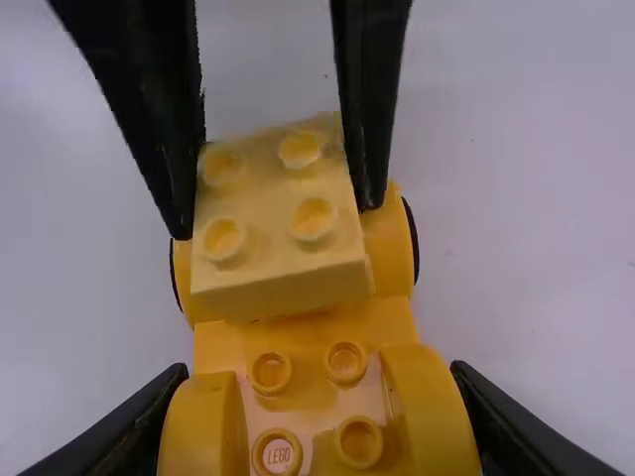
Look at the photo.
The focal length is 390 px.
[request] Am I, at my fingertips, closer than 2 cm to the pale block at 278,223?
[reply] No.
